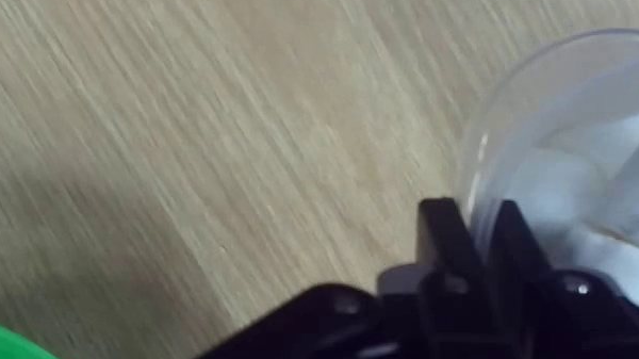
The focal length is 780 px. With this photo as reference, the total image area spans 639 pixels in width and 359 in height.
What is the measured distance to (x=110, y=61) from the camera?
0.29 meters

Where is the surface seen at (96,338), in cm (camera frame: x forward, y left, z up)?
(29.4, 8.3, -5.9)

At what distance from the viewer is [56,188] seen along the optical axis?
0.949ft

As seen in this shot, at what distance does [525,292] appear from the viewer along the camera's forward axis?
0.445 ft

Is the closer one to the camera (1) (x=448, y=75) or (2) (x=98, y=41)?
(2) (x=98, y=41)

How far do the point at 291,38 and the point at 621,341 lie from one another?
217 mm

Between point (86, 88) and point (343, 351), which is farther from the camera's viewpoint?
point (86, 88)

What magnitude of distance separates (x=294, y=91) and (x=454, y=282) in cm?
18.4

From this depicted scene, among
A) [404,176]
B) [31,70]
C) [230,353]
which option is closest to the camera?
[230,353]

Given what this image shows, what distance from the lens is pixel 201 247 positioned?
0.982 feet

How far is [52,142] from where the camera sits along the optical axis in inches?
11.35

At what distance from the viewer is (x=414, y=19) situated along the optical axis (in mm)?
310

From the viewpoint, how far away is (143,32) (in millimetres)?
292

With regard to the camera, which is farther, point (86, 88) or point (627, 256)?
point (86, 88)

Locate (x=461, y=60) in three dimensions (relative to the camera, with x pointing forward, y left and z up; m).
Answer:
(0.314, -0.058, 0.048)

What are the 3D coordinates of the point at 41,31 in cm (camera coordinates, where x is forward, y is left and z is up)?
(28.6, 10.2, 5.4)

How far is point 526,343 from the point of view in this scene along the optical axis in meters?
0.13

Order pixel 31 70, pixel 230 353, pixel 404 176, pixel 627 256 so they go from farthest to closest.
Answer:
pixel 404 176 → pixel 31 70 → pixel 627 256 → pixel 230 353

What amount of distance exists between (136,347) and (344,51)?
138 mm

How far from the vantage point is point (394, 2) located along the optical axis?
0.31 metres

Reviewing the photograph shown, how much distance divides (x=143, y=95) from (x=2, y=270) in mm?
81

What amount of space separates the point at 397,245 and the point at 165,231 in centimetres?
9.1

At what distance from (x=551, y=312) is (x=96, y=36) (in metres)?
0.22
